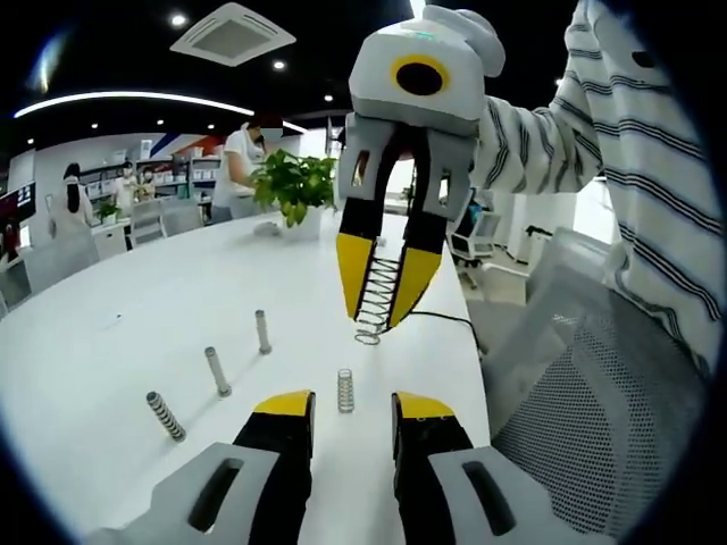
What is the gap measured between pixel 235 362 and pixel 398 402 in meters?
0.233

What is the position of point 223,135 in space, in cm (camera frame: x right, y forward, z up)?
(-341.7, 457.4, 375.4)

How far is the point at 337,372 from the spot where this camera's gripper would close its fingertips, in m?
0.145

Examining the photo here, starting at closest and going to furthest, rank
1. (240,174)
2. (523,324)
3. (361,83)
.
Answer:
(361,83)
(523,324)
(240,174)

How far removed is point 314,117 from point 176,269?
559.5 centimetres

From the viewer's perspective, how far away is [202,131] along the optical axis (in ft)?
13.837

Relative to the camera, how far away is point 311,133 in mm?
5217

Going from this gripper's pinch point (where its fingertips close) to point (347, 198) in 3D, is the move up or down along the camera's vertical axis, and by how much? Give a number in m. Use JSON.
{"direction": "up", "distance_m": 0.107}

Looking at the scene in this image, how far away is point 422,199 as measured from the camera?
13.0 cm

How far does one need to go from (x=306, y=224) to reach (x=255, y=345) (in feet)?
1.944

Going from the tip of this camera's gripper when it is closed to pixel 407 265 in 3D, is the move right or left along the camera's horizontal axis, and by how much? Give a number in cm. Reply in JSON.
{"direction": "right", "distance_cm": 2.3}

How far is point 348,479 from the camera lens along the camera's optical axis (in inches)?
5.57

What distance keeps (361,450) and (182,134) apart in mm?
6932

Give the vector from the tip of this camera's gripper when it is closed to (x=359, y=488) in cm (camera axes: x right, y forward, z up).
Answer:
(-0.2, 1.8, -10.0)

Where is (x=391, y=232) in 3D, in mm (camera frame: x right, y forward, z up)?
(164, 1134, 244)

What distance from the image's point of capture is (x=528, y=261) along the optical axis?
3.526 m

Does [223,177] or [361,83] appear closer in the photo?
[361,83]

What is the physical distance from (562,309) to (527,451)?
164mm

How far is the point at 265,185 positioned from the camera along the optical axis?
2.370 ft

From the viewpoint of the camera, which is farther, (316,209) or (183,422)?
(316,209)

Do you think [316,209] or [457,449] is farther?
[316,209]

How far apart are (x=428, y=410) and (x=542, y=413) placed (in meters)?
0.199

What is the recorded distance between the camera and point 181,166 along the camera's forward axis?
299.9cm

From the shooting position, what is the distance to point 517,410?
0.653ft

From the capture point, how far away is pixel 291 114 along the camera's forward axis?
4.374m

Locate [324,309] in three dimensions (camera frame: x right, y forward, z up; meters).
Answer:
(-0.055, 0.397, -0.045)

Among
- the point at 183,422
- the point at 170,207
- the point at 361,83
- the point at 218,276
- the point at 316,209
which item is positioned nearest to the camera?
the point at 361,83
